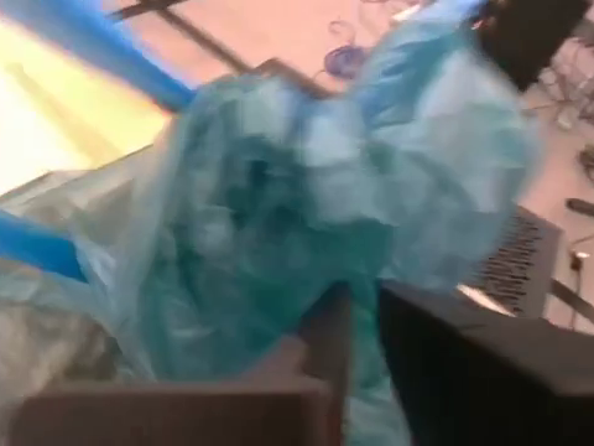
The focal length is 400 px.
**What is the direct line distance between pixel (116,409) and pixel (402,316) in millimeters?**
57 millimetres

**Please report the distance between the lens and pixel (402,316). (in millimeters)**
79 millimetres

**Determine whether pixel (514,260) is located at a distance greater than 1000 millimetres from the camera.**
no

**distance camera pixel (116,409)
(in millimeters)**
37 millimetres

